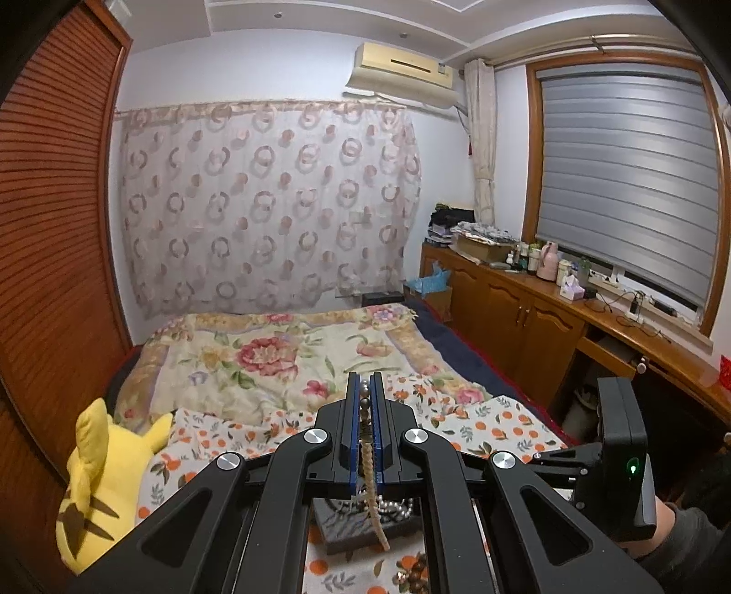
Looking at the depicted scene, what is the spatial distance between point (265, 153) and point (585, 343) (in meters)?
2.236

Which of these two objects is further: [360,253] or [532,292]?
[360,253]

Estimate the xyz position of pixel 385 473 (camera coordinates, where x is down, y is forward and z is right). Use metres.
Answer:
(0.045, 0.069, 0.006)

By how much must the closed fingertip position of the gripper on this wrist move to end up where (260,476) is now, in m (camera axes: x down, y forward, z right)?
(0.013, -0.063, -0.030)

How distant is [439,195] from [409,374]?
1.770 metres

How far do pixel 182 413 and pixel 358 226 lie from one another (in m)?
1.808

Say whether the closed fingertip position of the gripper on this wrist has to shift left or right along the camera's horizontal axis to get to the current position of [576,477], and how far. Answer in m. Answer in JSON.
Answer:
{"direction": "right", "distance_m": 0.169}

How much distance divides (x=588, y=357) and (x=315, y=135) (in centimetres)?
222.9

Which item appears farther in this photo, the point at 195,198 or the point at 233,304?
the point at 233,304

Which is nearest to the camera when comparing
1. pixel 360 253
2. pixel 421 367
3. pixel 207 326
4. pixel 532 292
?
pixel 421 367

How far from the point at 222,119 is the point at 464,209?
1990mm

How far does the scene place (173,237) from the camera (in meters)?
1.596

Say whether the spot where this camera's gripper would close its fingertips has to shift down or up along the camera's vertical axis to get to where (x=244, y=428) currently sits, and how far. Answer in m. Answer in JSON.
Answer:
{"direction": "down", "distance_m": 0.270}

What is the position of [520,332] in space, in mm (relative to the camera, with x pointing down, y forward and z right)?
(122, 1457, 901)

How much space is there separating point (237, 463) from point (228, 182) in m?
2.022

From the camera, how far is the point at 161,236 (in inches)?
61.19

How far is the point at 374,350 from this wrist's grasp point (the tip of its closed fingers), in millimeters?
1070

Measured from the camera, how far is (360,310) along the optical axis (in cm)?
152.7

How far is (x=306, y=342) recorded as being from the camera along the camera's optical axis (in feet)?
3.963

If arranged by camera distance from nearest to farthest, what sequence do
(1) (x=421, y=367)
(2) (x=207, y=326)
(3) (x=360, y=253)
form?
(1) (x=421, y=367) → (2) (x=207, y=326) → (3) (x=360, y=253)

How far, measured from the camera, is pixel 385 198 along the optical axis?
204.5 centimetres

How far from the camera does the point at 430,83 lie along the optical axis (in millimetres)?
1613

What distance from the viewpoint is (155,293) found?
5.492 ft

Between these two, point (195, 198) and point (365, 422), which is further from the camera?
point (195, 198)

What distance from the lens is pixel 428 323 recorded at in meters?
1.412

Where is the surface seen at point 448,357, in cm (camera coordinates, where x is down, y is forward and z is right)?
(19.5, 114.8, 35.4)

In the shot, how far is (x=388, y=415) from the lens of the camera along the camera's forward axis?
0.092m
